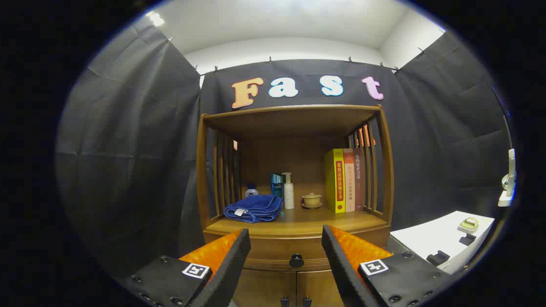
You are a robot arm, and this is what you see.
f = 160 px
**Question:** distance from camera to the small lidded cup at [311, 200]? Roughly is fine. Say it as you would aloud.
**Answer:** Six hundred eighty-nine millimetres.

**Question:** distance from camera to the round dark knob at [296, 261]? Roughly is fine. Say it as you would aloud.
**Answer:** Three hundred thirty-four millimetres.

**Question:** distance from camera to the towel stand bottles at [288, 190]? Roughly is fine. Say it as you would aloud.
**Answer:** Seven hundred forty-five millimetres.

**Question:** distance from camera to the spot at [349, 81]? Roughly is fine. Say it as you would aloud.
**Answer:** One thousand two hundred seventy-nine millimetres.

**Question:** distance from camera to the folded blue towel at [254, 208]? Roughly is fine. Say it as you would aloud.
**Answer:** Five hundred forty-six millimetres.

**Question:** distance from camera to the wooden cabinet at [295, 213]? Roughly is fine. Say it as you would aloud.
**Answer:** Six hundred twenty-nine millimetres.

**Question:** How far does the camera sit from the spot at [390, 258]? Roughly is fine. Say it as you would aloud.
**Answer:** Fifty-two millimetres.

